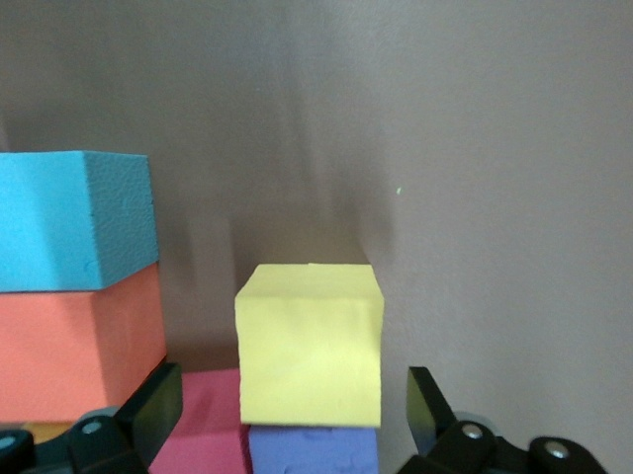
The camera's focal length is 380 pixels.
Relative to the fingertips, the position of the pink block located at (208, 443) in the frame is lower.
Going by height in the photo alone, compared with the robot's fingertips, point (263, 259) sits higher.
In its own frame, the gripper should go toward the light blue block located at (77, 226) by 3.5 inches left and 2.7 inches up.
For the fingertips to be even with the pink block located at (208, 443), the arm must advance 0.3 inches.
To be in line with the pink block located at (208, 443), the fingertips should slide 1.6 inches left.
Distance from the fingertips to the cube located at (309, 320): 1.2 inches.
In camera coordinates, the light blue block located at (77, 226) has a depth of 6.1 inches.
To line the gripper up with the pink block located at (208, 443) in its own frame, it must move 1.2 inches down.
